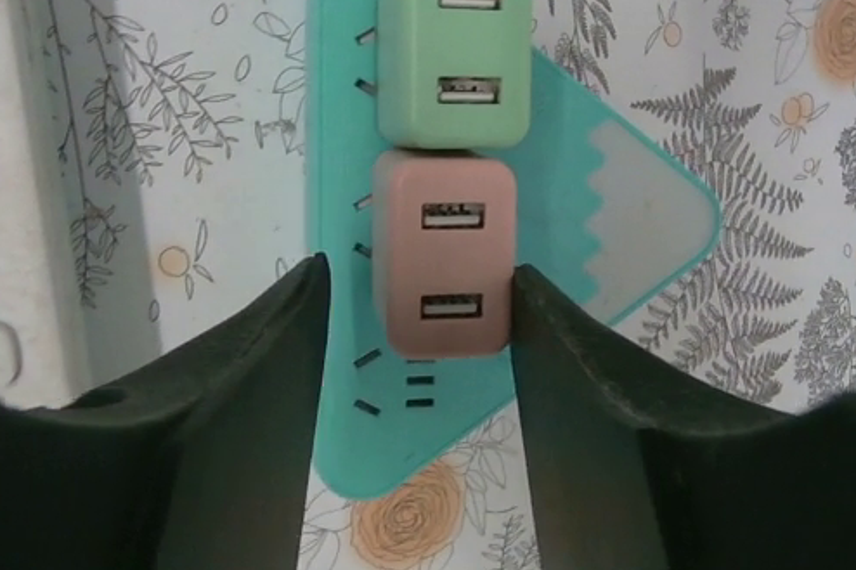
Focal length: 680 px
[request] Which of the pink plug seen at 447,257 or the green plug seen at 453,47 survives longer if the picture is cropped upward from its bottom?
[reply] the green plug
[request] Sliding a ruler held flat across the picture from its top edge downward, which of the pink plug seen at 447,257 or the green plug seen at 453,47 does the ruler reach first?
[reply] the green plug
